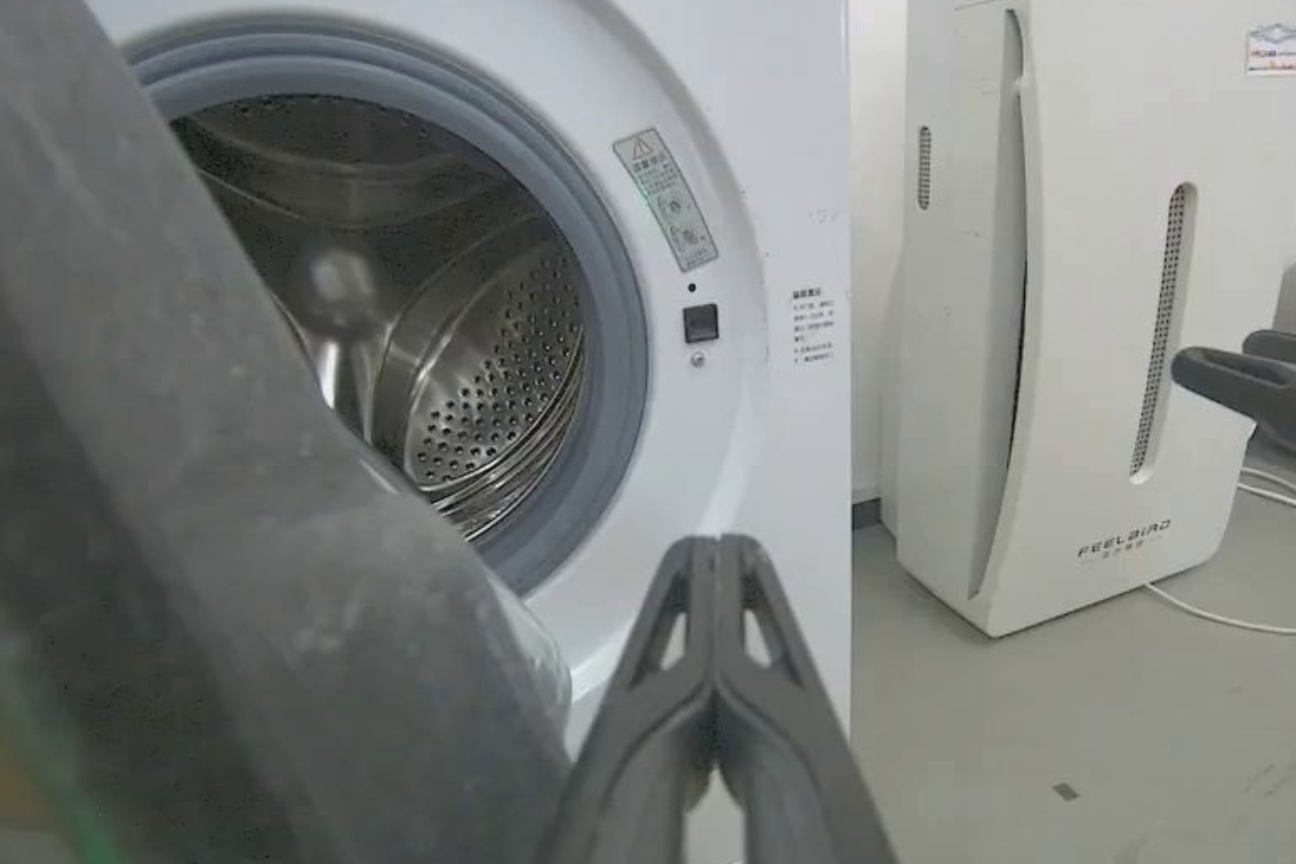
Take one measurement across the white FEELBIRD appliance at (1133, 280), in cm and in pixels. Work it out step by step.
Actual size ≈ 40.6 cm
Edges: (902, 268), (1278, 289)
Apparent size = √((1278 - 902)² + (289 - 268)²) = 377 px
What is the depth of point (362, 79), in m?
0.38
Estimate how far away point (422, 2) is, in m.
0.38
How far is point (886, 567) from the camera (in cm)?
114.3
